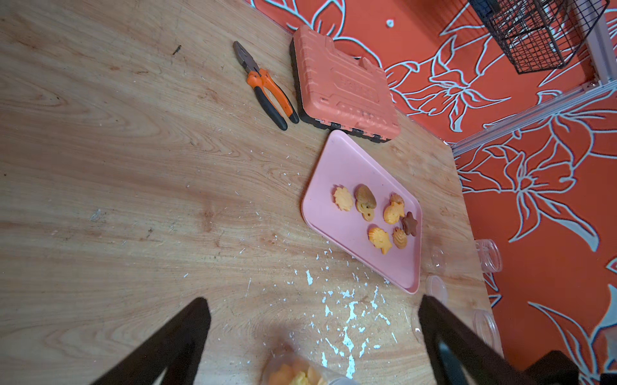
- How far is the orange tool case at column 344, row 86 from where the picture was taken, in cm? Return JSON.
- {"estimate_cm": 44}
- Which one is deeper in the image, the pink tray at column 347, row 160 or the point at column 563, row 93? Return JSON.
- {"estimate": "point at column 563, row 93"}
